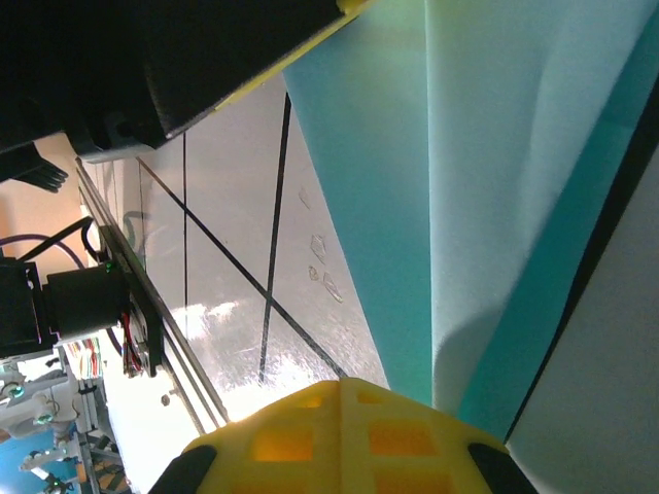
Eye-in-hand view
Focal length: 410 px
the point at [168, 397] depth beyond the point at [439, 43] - 248mm.
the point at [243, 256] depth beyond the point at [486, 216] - 98mm.
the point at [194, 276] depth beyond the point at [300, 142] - 111mm.
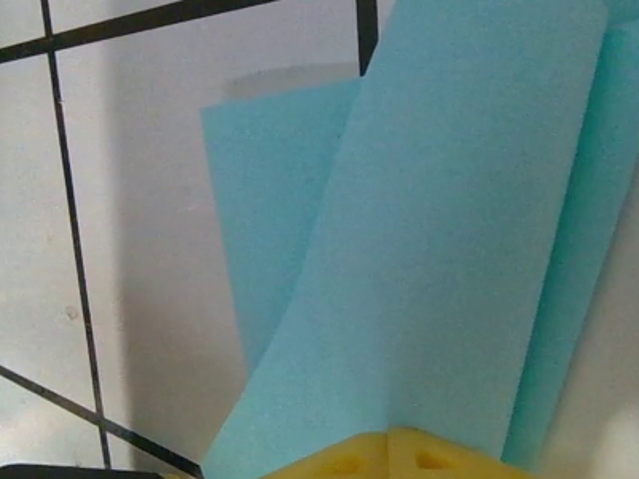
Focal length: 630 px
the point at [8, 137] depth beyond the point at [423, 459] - 104mm.
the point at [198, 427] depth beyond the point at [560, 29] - 71mm.
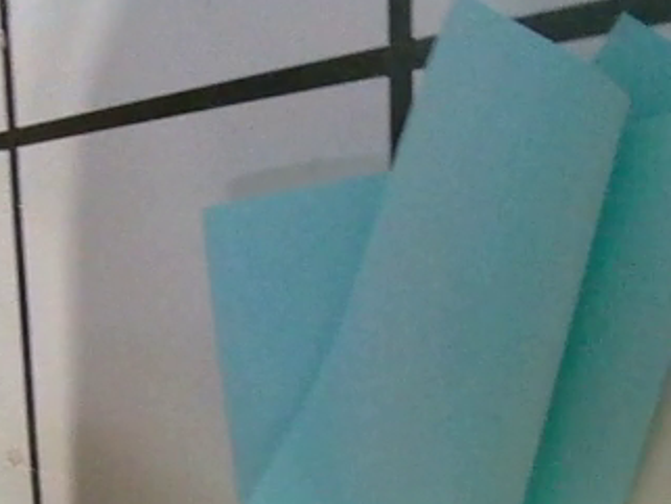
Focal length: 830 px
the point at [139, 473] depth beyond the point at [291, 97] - 27mm.
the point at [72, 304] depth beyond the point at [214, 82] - 28mm.
